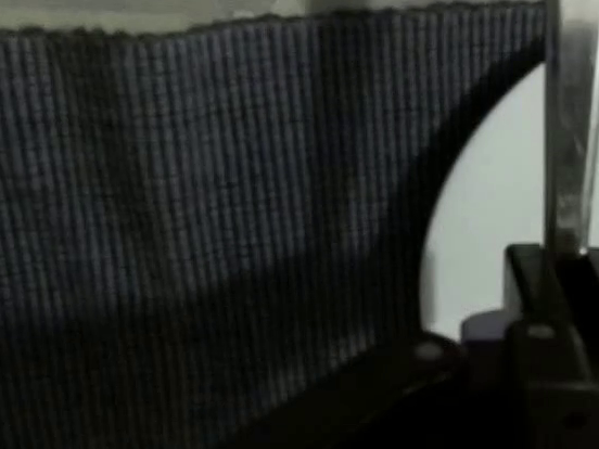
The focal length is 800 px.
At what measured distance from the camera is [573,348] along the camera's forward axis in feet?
0.388

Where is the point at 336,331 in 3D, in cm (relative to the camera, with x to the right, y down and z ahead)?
(1.0, 2.8, 21.0)

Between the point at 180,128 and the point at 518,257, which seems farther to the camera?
the point at 180,128

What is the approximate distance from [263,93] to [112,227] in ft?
0.157

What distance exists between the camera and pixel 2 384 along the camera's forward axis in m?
0.209

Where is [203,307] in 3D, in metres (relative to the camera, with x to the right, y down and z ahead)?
(-0.023, 0.021, 0.204)

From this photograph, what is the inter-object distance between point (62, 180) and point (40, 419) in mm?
62

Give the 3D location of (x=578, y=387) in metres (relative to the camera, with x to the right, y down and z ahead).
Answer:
(0.037, 0.022, 0.101)

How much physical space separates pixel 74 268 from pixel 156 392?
0.126ft

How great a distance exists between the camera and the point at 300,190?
198mm

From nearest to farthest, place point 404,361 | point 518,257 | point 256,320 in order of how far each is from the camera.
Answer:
point 404,361
point 518,257
point 256,320

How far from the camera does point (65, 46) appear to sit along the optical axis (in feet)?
0.604

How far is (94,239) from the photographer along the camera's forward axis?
19.8cm

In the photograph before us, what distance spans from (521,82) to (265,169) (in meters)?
0.065

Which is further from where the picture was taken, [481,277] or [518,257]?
[481,277]

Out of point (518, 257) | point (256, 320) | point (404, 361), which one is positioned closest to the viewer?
point (404, 361)

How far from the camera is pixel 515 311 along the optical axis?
0.146 m

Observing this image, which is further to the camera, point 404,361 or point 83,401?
point 83,401

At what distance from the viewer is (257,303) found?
0.204 meters

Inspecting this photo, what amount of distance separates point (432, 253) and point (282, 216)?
0.038m

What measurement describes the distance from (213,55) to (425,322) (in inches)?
3.26

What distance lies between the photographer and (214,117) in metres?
0.189

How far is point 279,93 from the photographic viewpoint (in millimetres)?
189
